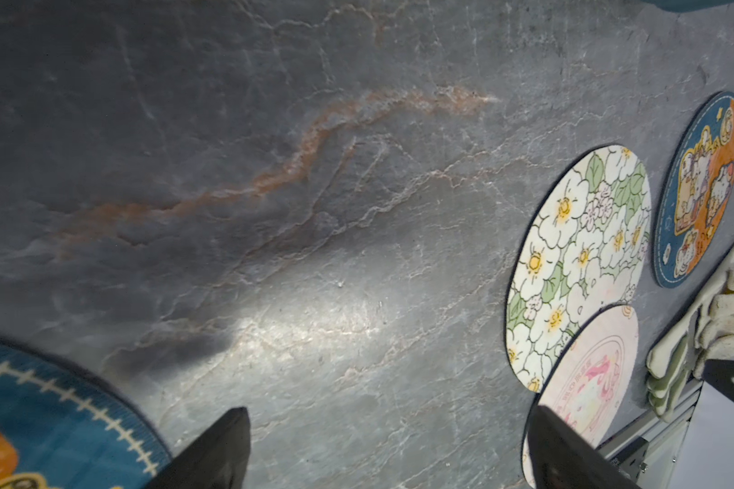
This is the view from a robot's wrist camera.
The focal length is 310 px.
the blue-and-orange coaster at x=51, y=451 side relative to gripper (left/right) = left
